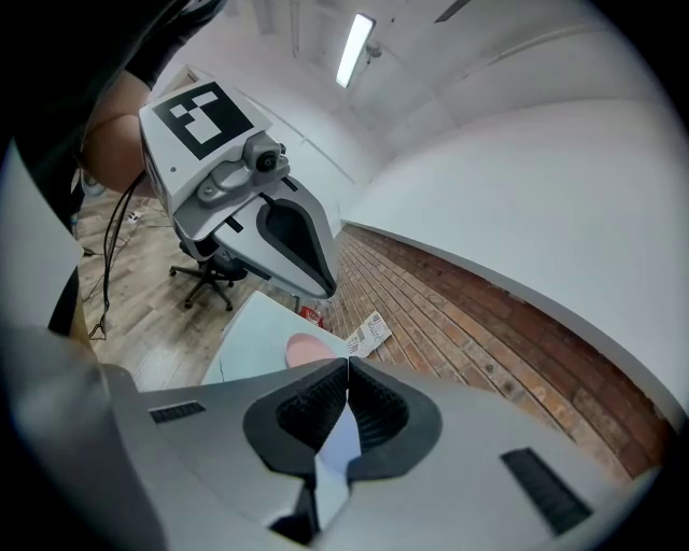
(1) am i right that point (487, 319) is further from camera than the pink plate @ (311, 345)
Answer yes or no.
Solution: no
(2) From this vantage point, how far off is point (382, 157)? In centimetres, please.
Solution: 313.3
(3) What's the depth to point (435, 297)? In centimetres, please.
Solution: 73.8
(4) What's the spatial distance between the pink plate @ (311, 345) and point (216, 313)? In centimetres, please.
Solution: 124.4
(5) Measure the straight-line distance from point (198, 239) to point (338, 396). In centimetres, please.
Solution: 13.7
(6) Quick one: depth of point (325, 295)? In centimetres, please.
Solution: 13.2
